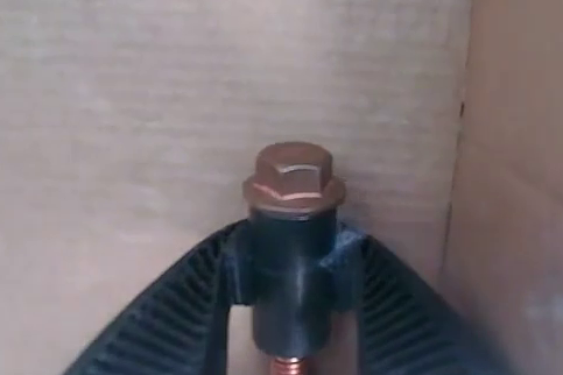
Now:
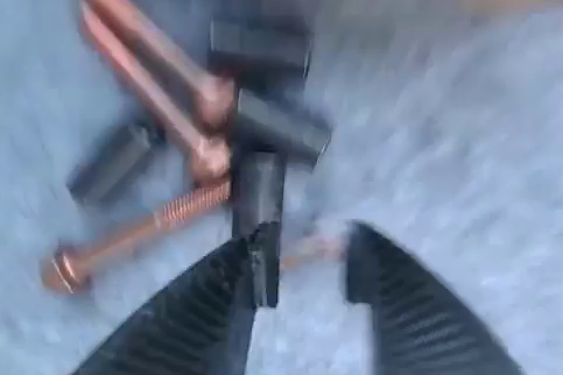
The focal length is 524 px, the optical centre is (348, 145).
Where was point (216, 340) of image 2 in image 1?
on the gripper
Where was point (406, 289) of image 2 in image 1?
on the gripper
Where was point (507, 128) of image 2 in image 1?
out of view
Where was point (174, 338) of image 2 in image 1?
on the gripper
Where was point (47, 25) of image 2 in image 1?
out of view
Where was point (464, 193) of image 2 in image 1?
out of view
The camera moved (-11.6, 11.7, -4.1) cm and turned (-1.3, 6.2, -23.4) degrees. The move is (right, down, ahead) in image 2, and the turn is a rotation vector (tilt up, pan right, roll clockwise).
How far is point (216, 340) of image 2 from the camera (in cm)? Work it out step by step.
Match in image 1: it moves with the camera, so can't triangulate
Estimated depth ≈ 9.1 cm
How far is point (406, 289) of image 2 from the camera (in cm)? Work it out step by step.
Match in image 1: it moves with the camera, so can't triangulate
Estimated depth ≈ 10.3 cm
